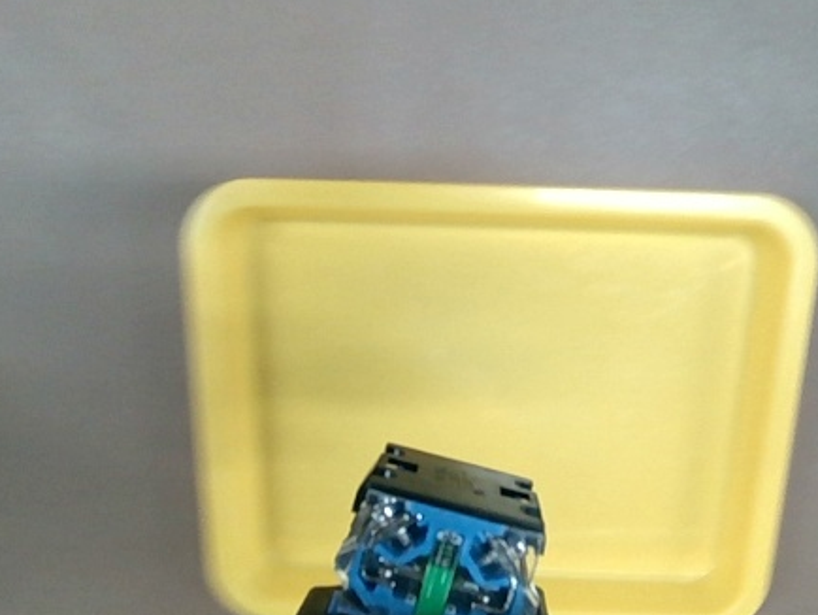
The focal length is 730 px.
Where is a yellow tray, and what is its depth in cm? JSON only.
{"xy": [602, 346], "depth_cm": 42.0}
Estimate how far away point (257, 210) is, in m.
0.383
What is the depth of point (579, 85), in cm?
38.3
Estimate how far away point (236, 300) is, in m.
0.408
